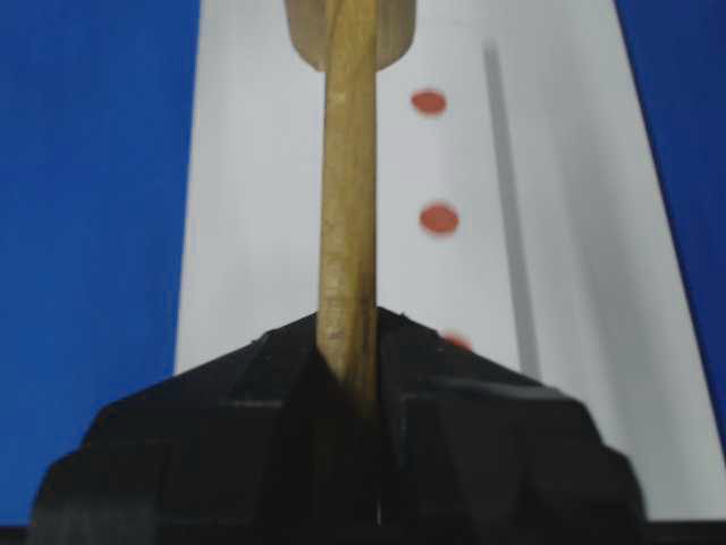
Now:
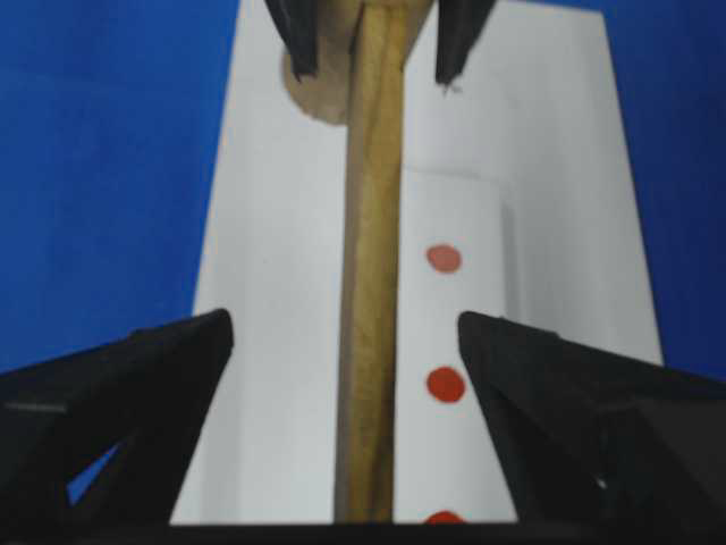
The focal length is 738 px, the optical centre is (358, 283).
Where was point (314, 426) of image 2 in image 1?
[315, 273]
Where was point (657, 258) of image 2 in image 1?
[649, 89]
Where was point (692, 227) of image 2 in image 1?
[684, 57]
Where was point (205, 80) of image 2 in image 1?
out of view
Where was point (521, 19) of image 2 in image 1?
out of view
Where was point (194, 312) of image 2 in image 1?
[189, 180]
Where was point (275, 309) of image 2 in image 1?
[268, 170]
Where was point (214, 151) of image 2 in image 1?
[196, 30]
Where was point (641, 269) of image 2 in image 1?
[633, 101]
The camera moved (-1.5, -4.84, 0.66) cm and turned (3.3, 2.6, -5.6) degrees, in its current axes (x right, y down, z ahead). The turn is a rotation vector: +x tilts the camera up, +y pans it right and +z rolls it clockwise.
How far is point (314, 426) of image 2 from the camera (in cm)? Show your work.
Same point in image 1: (315, 273)
Lens distortion: small
With the camera's turn undone = (315, 273) rotated by (-3.3, -2.6, 5.6) degrees = (280, 310)
Shift in y = 310 - 426 = -116 px
Pixels from centre = 310 - 283 = 27 px
Depth = (focal length · move down - pixels from centre · move ahead) / shift = (738 · (-4.84) - 27 · 0.66) / (-116) = (-3571.92 - 17.82) / (-116) = -3589.74 / (-116) = 30.9 cm
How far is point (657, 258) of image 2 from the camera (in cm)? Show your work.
Same point in image 1: (649, 89)
Lens distortion: small
With the camera's turn undone = (649, 89) rotated by (-3.3, -2.6, 5.6) degrees = (623, 163)
Shift in y = 163 - 258 = -95 px
Pixels from centre = 163 - 283 = -120 px
Depth = (focal length · move down - pixels from centre · move ahead) / shift = (738 · (-4.84) - (-120) · 0.66) / (-95) = (-3571.92 - (-79.2)) / (-95) = -3492.72 / (-95) = 36.8 cm
